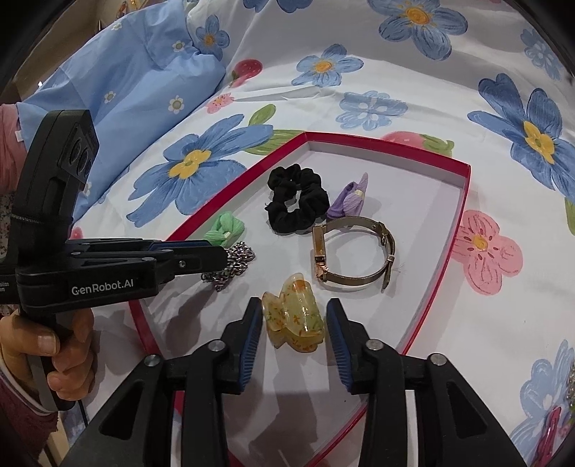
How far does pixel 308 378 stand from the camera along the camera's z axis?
0.366 feet

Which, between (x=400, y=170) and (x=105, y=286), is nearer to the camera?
(x=105, y=286)

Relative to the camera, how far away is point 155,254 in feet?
0.348

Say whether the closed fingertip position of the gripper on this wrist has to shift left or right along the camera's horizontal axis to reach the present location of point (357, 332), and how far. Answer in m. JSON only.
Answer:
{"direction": "right", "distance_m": 0.027}

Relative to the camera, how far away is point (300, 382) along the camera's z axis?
0.111 meters

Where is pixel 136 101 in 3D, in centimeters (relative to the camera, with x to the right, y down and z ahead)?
(-41.6, -38.9, 38.4)

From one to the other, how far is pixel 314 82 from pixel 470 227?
1.197 ft

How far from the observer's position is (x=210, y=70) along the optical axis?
1.449ft

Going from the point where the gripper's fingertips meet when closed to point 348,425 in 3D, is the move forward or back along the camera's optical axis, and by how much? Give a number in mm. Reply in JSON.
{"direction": "back", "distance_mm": 57}

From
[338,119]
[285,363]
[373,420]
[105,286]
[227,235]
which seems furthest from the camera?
[338,119]

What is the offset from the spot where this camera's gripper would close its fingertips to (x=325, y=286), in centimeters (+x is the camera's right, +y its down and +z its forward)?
(2.2, -0.9, 2.1)

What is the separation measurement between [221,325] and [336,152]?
0.229m

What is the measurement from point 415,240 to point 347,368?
121 millimetres

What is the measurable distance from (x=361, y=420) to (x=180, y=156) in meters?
0.449

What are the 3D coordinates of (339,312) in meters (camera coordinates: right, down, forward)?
(0.023, 0.032, 0.103)

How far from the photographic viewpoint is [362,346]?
0.076 m

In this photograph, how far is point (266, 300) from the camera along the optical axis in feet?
0.423

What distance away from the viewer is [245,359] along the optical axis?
0.076 metres

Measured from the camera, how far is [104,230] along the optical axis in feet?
0.921

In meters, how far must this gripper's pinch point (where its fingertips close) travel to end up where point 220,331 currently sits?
0.062

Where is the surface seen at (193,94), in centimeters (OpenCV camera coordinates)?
(-26.5, -40.9, 44.7)

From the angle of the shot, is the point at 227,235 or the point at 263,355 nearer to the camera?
the point at 263,355

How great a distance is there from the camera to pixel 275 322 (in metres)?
0.121

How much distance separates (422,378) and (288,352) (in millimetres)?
83

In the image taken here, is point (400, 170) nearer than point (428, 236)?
No

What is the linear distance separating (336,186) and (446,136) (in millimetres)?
166

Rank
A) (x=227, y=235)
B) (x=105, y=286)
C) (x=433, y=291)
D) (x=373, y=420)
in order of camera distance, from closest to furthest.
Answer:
(x=373, y=420) < (x=105, y=286) < (x=433, y=291) < (x=227, y=235)
